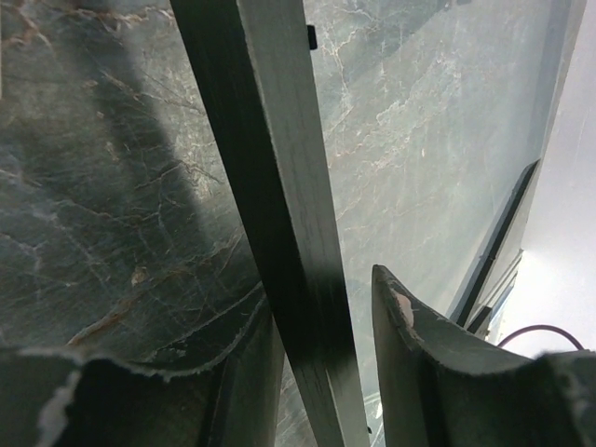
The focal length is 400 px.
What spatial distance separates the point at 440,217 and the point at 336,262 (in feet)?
0.63

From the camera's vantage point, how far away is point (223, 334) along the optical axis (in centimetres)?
8.6

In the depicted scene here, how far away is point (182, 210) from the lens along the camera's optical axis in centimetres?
11.1

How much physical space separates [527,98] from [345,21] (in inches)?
12.76

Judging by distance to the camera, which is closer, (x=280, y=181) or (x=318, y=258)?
(x=280, y=181)

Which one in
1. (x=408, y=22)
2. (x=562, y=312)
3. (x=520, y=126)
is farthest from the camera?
(x=562, y=312)

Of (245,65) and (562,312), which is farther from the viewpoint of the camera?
(562,312)

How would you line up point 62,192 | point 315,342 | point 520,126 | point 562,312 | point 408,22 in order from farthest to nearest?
point 562,312, point 520,126, point 408,22, point 315,342, point 62,192

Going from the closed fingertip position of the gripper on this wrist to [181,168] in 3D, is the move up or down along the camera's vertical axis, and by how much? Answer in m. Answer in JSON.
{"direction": "up", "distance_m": 0.033}

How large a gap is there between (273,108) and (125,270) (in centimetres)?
5.9

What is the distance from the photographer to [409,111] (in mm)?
196

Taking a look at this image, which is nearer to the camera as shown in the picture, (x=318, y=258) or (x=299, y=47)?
(x=299, y=47)

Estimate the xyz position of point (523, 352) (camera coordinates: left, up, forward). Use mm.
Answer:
(-424, -242, 715)

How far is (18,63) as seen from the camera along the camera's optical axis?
7.6 centimetres

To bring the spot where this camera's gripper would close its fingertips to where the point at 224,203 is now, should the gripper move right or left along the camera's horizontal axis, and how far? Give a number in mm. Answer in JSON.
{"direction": "left", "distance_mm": 33}

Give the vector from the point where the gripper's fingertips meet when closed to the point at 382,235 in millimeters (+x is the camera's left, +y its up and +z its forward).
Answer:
(-34, 13, 64)

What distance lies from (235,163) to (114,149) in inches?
1.26

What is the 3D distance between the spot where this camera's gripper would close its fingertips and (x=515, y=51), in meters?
0.28

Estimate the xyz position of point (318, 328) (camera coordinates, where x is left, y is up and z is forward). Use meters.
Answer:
(-0.006, -0.028, 0.109)

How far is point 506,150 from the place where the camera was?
372mm

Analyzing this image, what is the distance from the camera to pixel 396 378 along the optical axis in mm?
86

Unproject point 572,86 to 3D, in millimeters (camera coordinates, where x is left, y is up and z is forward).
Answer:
(-407, 204, 559)

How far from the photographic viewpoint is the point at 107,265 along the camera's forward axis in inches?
3.93

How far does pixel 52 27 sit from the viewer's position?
0.08 m

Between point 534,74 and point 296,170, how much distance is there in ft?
1.31

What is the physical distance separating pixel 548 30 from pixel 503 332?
1.827 ft

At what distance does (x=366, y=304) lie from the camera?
0.22 meters
